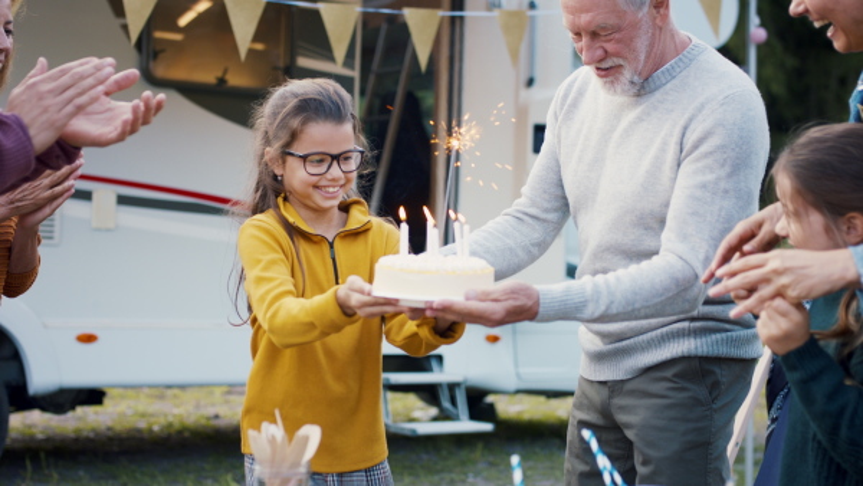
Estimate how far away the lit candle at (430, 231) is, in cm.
244.9
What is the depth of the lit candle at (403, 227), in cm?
244.1
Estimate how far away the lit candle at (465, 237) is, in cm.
245.9
